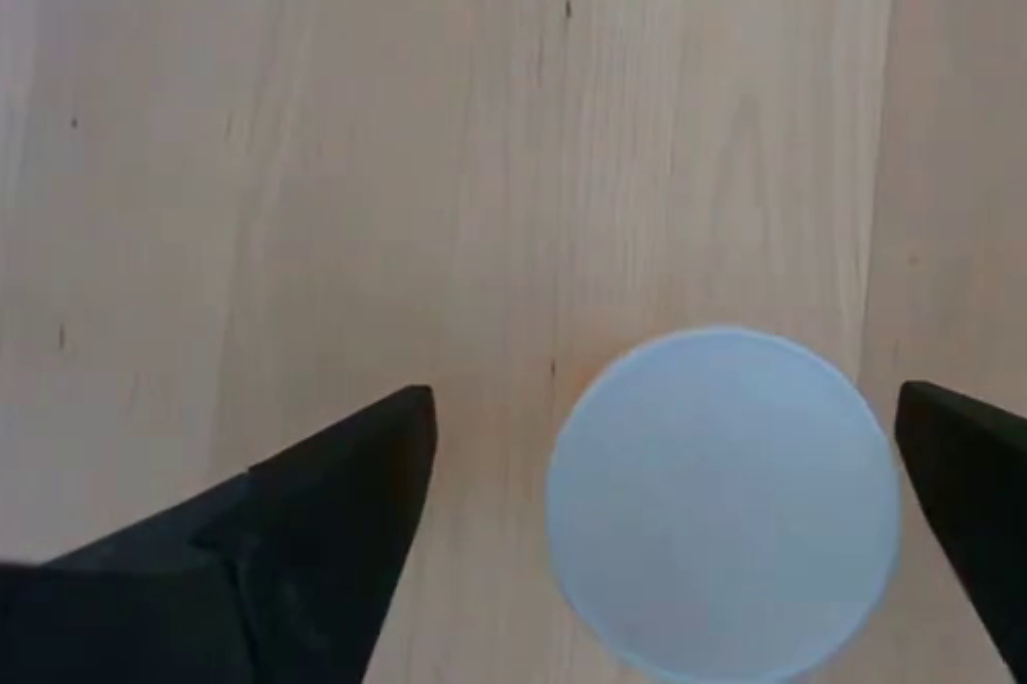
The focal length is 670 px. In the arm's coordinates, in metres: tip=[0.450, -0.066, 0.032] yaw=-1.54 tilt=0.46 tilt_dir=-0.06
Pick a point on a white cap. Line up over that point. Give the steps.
White cap: at (721, 479)
Spot straight below the gripper: (670, 423)
Gap right in the image ≈ 0.003 m
Gap up in the image ≈ -0.005 m
Image right, in the arm's axes = (cos(yaw), sin(yaw)) = (cos(-1.54), sin(-1.54)) = (0.031, -1.000)
Image up, in the arm's axes = (-sin(yaw), cos(yaw)) = (1.000, 0.031)
Move = gap right · image right + gap up · image up = 0.003 · (0.031, -1.000) + (-0.005) · (1.000, 0.031) = (-0.005, -0.003) m
Target = tip + move = (0.450, -0.066) + (-0.005, -0.003) = (0.445, -0.069) m
Length of the move = √((-0.005)² + (-0.003)²) = 0.006 m
Lined up before moving (within 0.02 m)? 0.006 < 0.02, so yes
